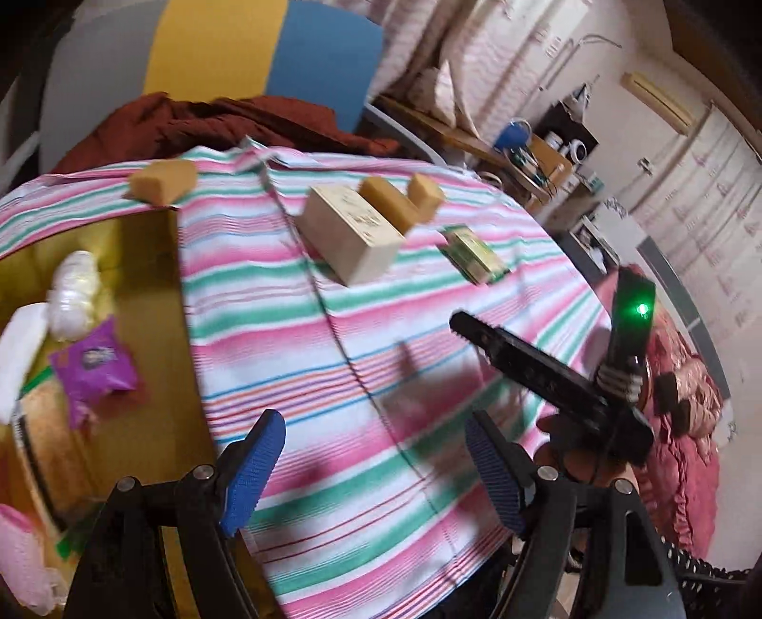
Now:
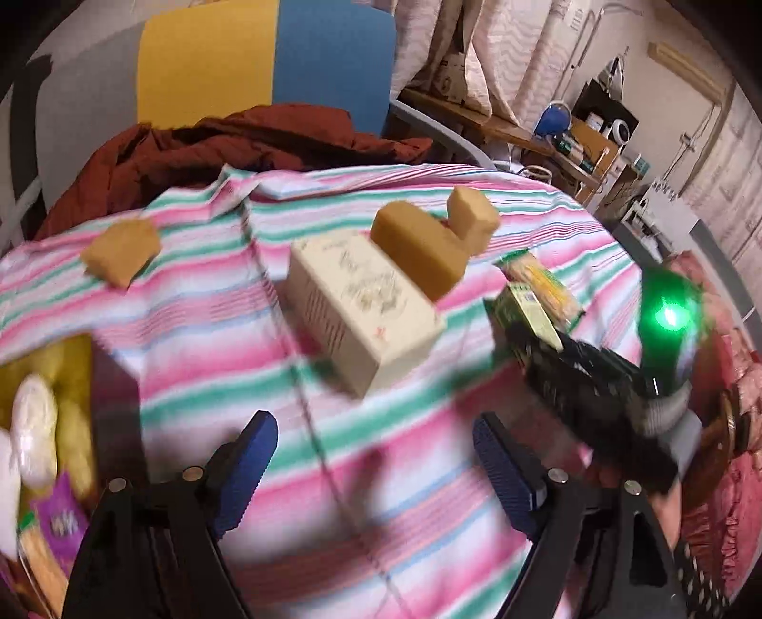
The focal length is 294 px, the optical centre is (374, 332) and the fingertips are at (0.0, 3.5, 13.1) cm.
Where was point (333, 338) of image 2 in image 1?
[333, 247]
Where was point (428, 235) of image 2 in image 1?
[395, 199]
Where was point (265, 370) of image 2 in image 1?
[285, 261]
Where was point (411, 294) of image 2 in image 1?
[385, 222]
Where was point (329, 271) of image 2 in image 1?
[335, 202]
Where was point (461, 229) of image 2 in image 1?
[417, 201]
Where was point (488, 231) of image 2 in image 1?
[436, 205]
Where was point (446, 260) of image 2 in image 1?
[407, 216]
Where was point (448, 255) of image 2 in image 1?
[408, 213]
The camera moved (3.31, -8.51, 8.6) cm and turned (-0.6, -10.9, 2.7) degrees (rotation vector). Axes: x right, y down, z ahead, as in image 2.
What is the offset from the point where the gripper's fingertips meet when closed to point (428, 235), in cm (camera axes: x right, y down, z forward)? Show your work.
Same point in image 1: (395, 199)
Lens distortion: too large to triangulate
Depth by eye ≈ 21.3 cm
Right of the camera ≈ 4.1 cm
Down from the camera ≈ -7.4 cm
From the fingertips = (right, down, depth) − fingertips = (4.1, -7.4, 21.3) − (0.0, 3.5, 13.1) = (4.1, -10.9, 8.2) cm
Is that point where the fingertips would close? no
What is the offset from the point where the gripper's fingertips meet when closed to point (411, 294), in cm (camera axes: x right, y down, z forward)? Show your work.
Same point in image 1: (385, 222)
Lens distortion: too large to triangulate
Depth by eye ≈ 16.7 cm
Right of the camera = (x − centre x) × depth ÷ focal length = (411 − 374) × 16.7 ÷ 294 = 2.1 cm
Down from the camera = (y − centre y) × depth ÷ focal length = (294 − 332) × 16.7 ÷ 294 = -2.2 cm
From the fingertips = (right, down, depth) − fingertips = (2.1, -2.2, 16.7) − (0.0, 3.5, 13.1) = (2.1, -5.7, 3.6) cm
Is that point where the fingertips would close? no
